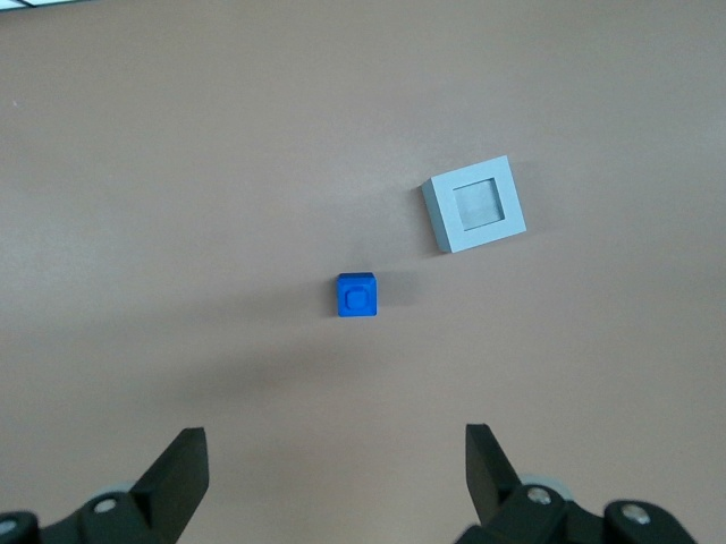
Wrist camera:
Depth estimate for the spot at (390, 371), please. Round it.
Around 59cm.
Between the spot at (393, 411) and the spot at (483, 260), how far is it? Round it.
Around 24cm.
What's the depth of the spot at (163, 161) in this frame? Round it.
Around 56cm.
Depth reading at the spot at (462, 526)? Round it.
Around 61cm.
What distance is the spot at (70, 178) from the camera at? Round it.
Around 56cm.
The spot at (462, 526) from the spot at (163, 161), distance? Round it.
Around 64cm.
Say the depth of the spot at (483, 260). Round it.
Around 58cm.
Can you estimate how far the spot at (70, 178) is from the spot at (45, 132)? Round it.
Around 7cm.
